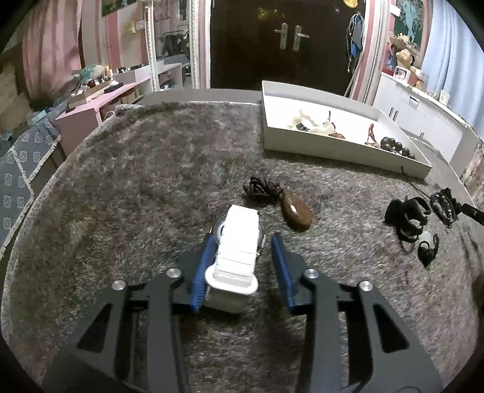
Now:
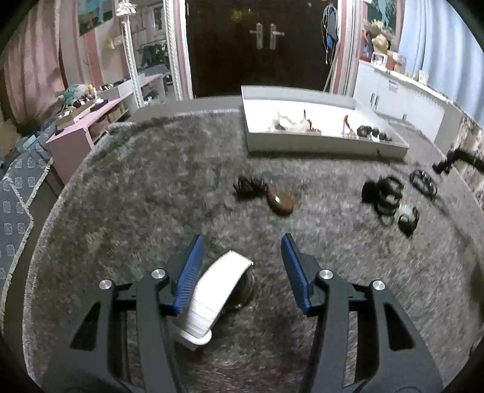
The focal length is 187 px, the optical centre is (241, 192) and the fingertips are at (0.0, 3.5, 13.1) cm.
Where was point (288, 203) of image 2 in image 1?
[305, 216]
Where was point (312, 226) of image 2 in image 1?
[330, 246]
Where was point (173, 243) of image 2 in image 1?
[163, 248]
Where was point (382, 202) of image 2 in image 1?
[406, 226]
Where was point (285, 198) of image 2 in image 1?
[302, 208]
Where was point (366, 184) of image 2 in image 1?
[392, 203]
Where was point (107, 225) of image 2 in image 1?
[93, 215]
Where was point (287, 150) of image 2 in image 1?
[308, 153]
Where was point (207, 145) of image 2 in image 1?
[218, 137]
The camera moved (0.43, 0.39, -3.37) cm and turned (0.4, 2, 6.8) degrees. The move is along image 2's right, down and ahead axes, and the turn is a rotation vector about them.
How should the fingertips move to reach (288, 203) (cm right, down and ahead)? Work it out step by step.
In image 1: (305, 216)
Lens distortion: too large to triangulate
Depth by eye ≈ 18.9 cm
Right of the camera = (x − centre x) × depth ÷ focal length = (288 − 241) × 18.9 ÷ 187 = 4.8 cm
Down from the camera = (y − centre y) × depth ÷ focal length = (203 − 192) × 18.9 ÷ 187 = 1.1 cm
From the fingertips = (right, down, depth) − fingertips = (4.8, 1.1, 18.9) − (0.0, 3.5, 13.1) = (4.8, -2.4, 5.8) cm
Is that point where the fingertips would close? no
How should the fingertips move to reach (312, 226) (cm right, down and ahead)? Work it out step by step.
In image 1: (330, 246)
Lens distortion: too large to triangulate
Depth by eye ≈ 17.9 cm
Right of the camera ≈ 7.2 cm
Down from the camera ≈ 3.4 cm
From the fingertips = (right, down, depth) − fingertips = (7.2, 3.4, 17.9) − (0.0, 3.5, 13.1) = (7.2, -0.1, 4.8) cm
Is that point where the fingertips would close? no
